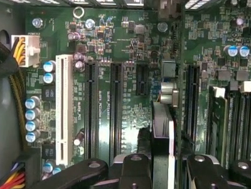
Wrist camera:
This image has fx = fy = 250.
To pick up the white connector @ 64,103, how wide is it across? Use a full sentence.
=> The estimated width of the white connector @ 64,103 is 14 millimetres.
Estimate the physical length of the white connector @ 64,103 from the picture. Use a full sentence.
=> The object referred to as the white connector @ 64,103 is roughly 87 millimetres long.
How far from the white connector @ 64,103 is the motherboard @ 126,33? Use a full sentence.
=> Going straight from the motherboard @ 126,33 to the white connector @ 64,103 covers 73 millimetres.
